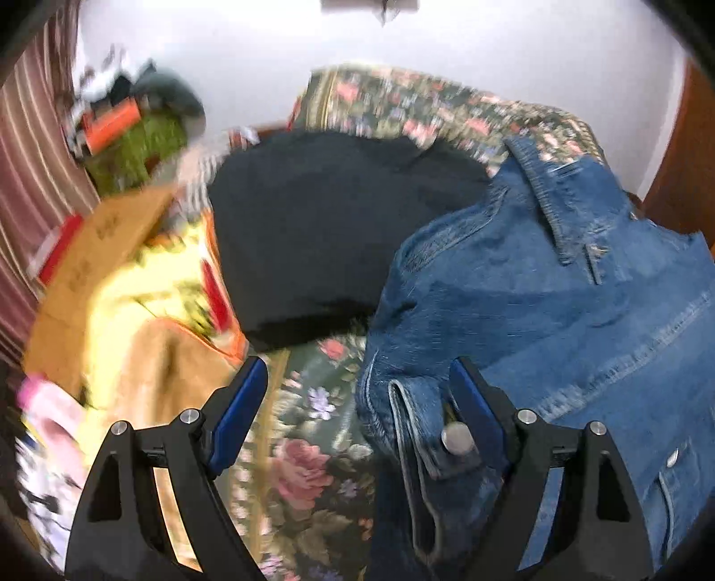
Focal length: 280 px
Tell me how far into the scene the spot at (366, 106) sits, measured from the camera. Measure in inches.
15.4
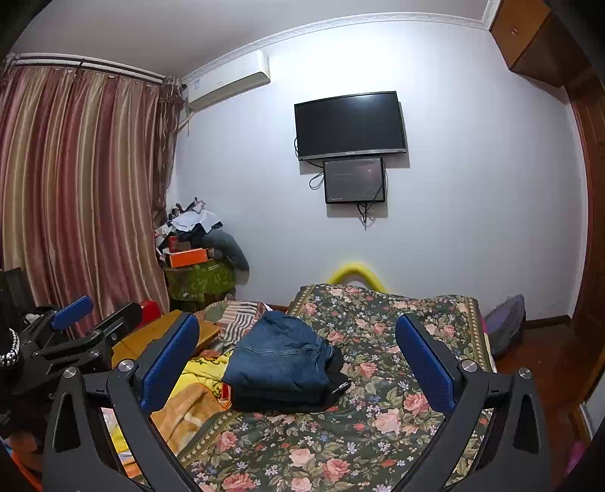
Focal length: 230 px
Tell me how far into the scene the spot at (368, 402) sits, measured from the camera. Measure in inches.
15.6
